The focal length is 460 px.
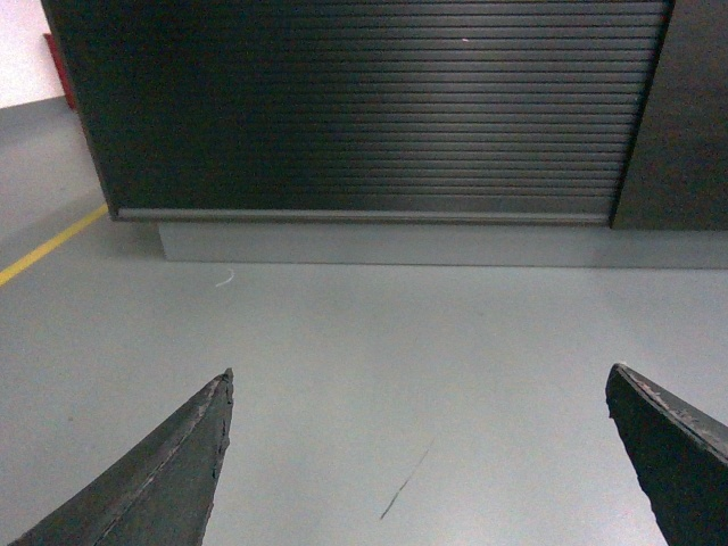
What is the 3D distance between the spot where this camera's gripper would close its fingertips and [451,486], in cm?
68.8

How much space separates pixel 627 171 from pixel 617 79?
0.208 metres

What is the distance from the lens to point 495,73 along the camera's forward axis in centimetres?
101.7

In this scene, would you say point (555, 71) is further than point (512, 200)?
No

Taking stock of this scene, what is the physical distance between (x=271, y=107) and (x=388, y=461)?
0.831 metres

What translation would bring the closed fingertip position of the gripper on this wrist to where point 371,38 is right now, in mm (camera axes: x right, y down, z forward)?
(-16, -564, 900)

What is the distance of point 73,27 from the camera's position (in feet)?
3.417

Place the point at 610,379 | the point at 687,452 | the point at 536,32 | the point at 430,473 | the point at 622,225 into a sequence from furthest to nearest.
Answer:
the point at 622,225 → the point at 536,32 → the point at 430,473 → the point at 610,379 → the point at 687,452

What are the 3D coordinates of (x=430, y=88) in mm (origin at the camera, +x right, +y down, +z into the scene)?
(127, -450, 1047)

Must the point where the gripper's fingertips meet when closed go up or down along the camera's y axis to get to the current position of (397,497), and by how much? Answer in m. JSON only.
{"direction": "down", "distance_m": 0.299}

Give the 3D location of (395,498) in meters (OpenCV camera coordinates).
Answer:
(0.031, 0.323, 0.696)

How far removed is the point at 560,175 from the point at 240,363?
0.862 metres

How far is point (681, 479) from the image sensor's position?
3.02 inches

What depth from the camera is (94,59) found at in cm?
107.5

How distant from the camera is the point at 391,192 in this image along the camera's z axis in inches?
46.55

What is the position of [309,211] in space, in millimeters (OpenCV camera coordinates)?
(-172, -198, 1226)

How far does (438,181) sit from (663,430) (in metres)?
1.117

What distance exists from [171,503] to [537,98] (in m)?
1.136

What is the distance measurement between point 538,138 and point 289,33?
612 millimetres

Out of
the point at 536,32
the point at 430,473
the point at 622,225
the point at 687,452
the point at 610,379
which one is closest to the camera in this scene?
the point at 687,452

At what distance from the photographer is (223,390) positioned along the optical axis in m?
0.094

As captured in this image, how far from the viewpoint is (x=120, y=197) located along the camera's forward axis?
1253 millimetres

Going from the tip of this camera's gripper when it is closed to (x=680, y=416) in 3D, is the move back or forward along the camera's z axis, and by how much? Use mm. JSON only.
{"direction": "back", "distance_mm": 21}

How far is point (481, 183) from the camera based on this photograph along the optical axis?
45.15 inches

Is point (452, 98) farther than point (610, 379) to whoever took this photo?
Yes

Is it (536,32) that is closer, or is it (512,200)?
(536,32)

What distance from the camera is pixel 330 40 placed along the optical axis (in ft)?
3.298
